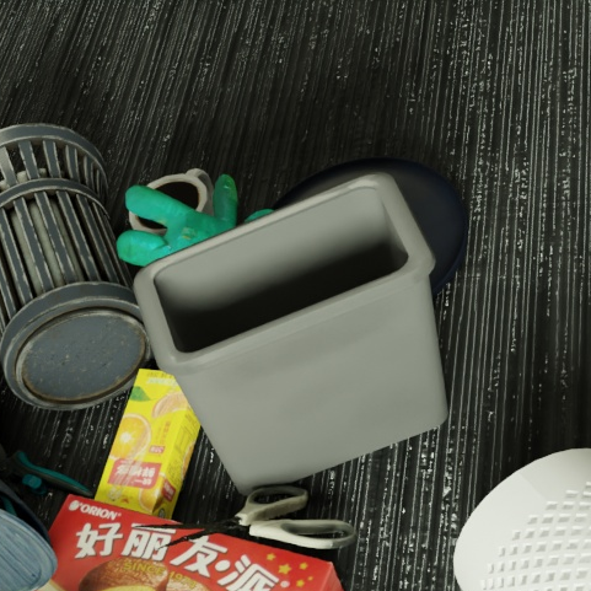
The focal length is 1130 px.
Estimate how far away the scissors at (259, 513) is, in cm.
84.9
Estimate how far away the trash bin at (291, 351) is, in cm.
83.9
